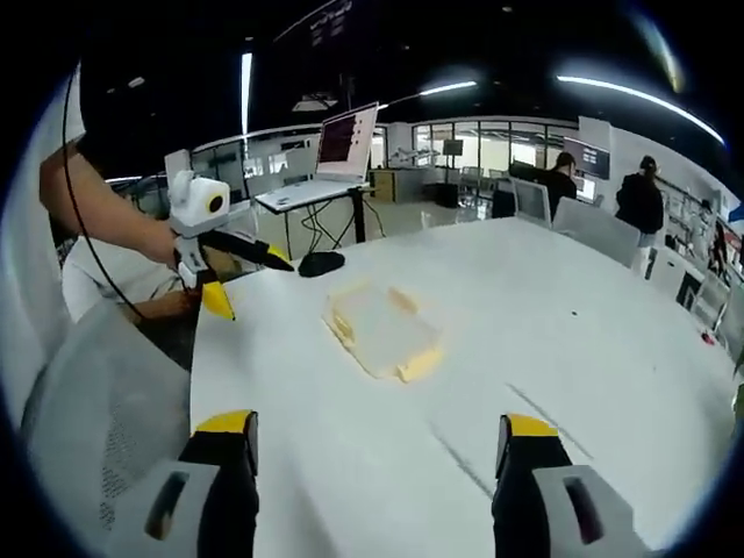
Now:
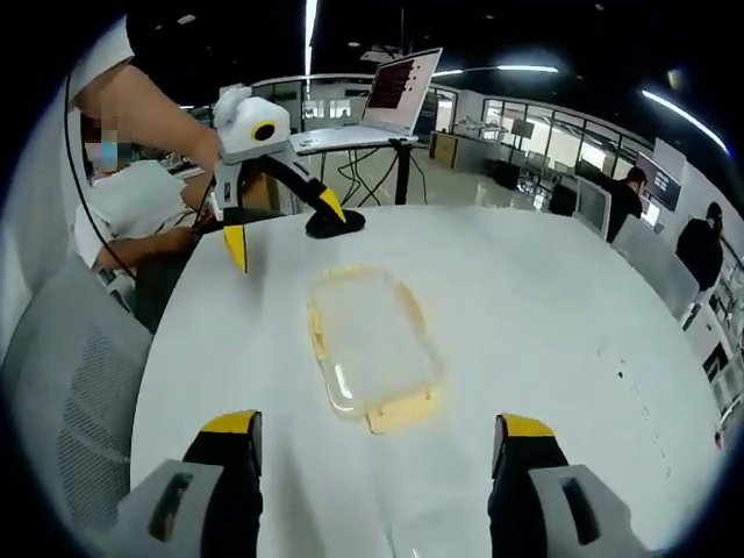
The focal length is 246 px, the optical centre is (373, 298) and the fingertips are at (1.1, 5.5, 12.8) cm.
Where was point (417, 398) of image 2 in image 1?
[427, 353]
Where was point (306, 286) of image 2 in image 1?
[316, 309]
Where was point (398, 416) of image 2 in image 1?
[418, 367]
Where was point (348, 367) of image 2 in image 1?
[370, 348]
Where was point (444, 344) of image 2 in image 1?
[434, 320]
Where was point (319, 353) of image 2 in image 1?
[348, 344]
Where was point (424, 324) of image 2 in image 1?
[417, 310]
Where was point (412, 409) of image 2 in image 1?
[426, 360]
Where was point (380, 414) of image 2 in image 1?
[406, 368]
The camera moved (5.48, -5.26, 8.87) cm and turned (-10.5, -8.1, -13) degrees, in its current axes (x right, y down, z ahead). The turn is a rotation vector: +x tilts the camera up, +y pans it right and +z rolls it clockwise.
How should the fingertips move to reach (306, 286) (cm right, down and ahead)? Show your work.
In image 1: (316, 309)
Lens distortion: small
With the camera's turn undone = (316, 309) rotated by (10.5, 8.1, 13) degrees = (355, 255)
Shift in x = 355 - 306 = 49 px
Pixels from centre = 355 - 373 = -18 px
Depth = (focal length * move right - pixels from centre * move ahead) / shift = (246 * 5.48 - (-18) * 8.87) / 49 = (1348.08 - (-159.66)) / 49 = 1507.74 / 49 = 30.8 cm
Right of the camera ≈ -8.7 cm
Down from the camera ≈ -1.5 cm
From the fingertips = (right, down, depth) - fingertips = (-8.7, -1.5, 30.8) - (1.1, 5.5, 12.8) = (-9.8, -7.0, 18.0) cm
If I closed now, would that point be between the fingertips? no
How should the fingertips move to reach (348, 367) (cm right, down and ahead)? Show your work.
In image 1: (370, 348)
Lens distortion: small
With the camera's turn undone = (370, 348) rotated by (10.5, 8.1, 13) degrees = (398, 305)
Shift in y = 305 - 367 = -62 px
Pixels from centre = 305 - 298 = 7 px
Depth = (focal length * move down - pixels from centre * move ahead) / shift = (246 * (-5.26) - 7 * 8.87) / (-62) = (-1293.96 - 62.09) / (-62) = -1356.05 / (-62) = 21.9 cm
Right of the camera ≈ -2.4 cm
Down from the camera ≈ 6.4 cm
From the fingertips = (right, down, depth) - fingertips = (-2.4, 6.4, 21.9) - (1.1, 5.5, 12.8) = (-3.5, 0.9, 9.1) cm
If I closed now, would that point be between the fingertips? no
